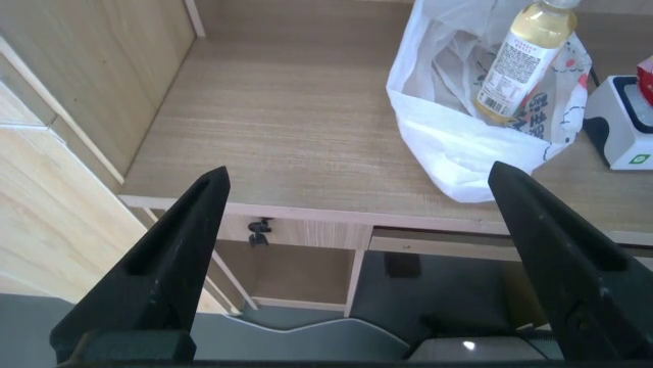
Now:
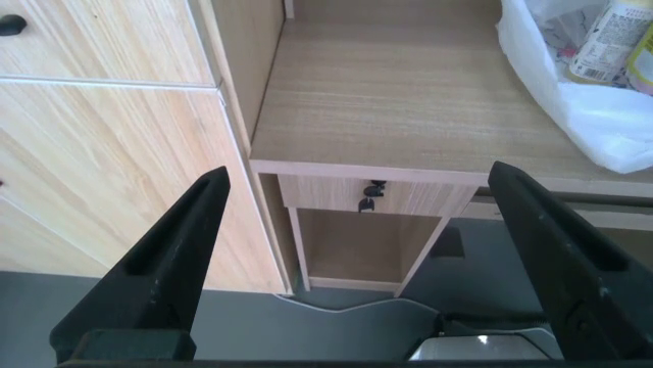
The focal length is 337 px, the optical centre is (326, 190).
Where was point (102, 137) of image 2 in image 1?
out of view
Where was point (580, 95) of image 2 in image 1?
[459, 131]
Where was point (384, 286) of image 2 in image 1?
[330, 307]
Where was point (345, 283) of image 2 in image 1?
[290, 304]
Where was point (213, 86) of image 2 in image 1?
[42, 124]
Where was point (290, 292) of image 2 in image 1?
[236, 312]
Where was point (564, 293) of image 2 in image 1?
on the gripper
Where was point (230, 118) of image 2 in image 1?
[78, 155]
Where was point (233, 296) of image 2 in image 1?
hidden
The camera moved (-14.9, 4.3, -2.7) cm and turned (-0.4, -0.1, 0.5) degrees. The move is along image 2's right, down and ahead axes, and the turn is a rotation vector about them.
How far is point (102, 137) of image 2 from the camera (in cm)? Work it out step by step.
In image 1: out of view, so can't triangulate
Depth by eye ≈ 41.1 cm
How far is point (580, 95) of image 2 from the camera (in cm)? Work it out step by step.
In image 1: (459, 131)
Lens distortion: small
Corrected for the turn = (459, 131) rotated by (0.4, 0.1, -0.5) degrees = (459, 127)
Disparity in x = 459 − 580 = -121 px
Pixels from centre = 459 − 326 = 133 px
Depth = (focal length × move right − pixels from centre × move ahead) / disparity = (337 × (-14.9) − 133 × (-2.7)) / (-121) = (-5021.3 − (-359.1)) / (-121) = -4662.2 / (-121) = 38.5 cm
